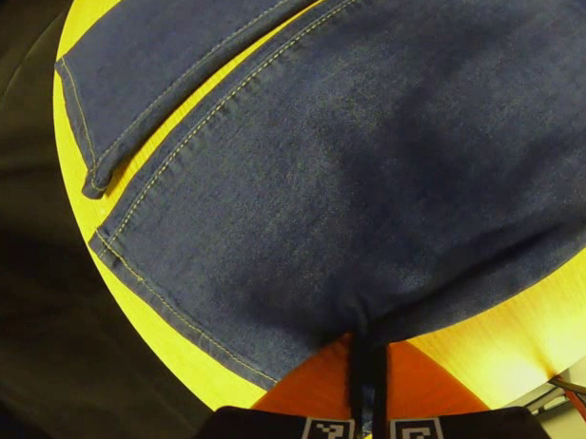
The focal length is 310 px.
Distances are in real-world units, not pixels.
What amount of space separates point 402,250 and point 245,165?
0.241 feet

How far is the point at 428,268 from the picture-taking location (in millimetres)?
106

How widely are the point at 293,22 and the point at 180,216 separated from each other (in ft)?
0.365

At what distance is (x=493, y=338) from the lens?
0.323 feet

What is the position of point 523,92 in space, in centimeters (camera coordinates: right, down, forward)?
(8.6, -5.8, 8.4)

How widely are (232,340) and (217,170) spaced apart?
3.47 inches

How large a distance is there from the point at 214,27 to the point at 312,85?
7.1 cm

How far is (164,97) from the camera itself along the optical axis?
0.442 ft

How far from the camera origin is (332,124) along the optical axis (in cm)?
11.1

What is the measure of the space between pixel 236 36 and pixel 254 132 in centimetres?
5.9

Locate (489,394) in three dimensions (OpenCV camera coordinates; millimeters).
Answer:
(87, 99, 101)

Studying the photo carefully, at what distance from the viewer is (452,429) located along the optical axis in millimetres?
51

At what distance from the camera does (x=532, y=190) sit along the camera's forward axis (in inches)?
3.47

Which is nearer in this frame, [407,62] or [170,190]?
[407,62]

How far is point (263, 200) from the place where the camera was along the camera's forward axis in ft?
0.401

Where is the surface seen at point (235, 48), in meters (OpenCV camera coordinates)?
(-0.034, -0.091, 0.124)

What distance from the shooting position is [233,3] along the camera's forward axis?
11.8 cm

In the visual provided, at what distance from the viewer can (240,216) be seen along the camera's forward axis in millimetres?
126

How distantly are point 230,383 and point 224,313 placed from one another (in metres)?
0.056

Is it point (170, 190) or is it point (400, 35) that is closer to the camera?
point (400, 35)
